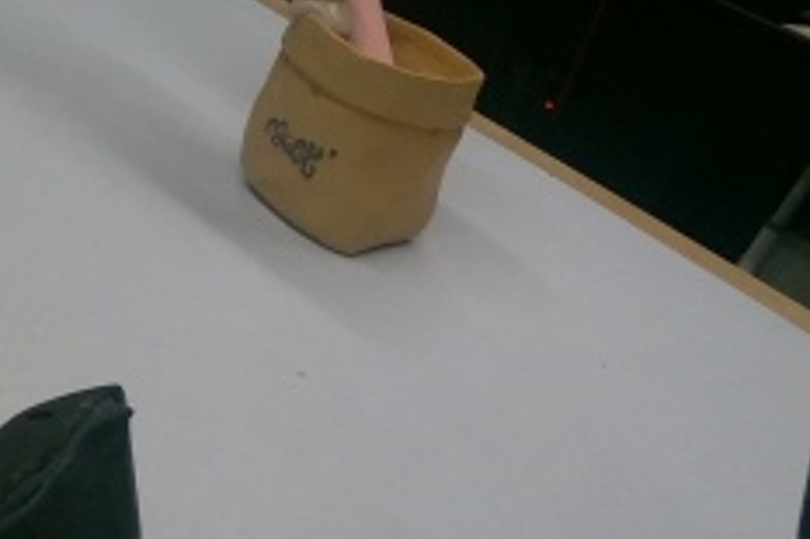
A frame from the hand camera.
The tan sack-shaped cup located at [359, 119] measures 7.7 centimetres across.
